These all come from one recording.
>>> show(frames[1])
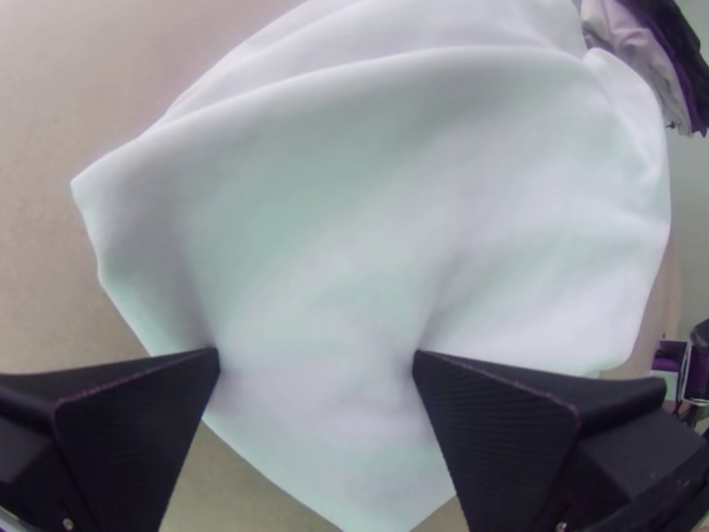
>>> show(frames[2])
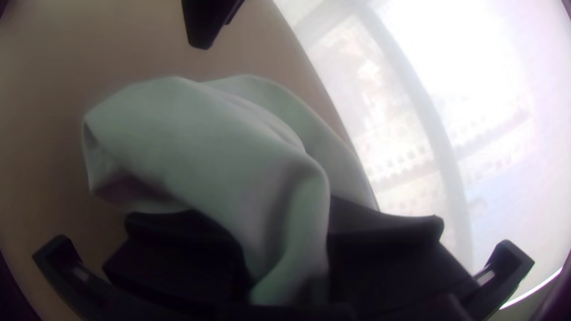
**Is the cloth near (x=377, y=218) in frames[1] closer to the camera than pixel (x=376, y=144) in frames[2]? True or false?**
true

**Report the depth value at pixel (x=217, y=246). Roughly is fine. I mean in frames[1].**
~11 cm

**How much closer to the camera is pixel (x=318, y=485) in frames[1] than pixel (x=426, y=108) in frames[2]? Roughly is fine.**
34 cm

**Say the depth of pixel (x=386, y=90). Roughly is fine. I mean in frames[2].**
~52 cm

